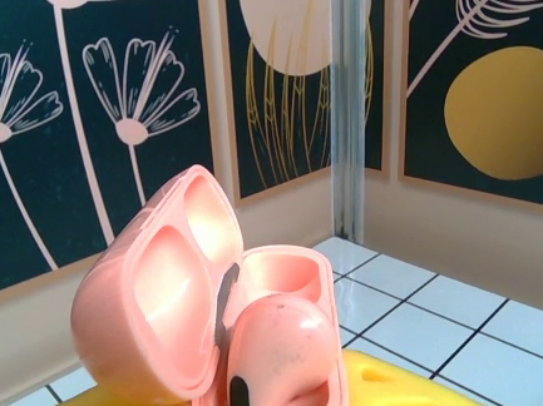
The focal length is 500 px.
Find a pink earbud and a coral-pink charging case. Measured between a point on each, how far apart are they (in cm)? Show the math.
Pink earbud: pixel (284, 342), depth: about 6.6 cm
Coral-pink charging case: pixel (119, 317), depth: about 5.7 cm
Gap across the image: about 2.0 cm
Depth gap = 6.6 - 5.7 = 0.9 cm
Total distance = sqrt(gap across the image^2 + depth gap^2) = sqrt(2.0^2 + 0.9^2) = 2.2 cm
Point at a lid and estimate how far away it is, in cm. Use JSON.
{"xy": [131, 286], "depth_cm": 5.9}
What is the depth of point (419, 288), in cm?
68.5
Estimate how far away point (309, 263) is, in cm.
10.8
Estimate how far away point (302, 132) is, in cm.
79.7
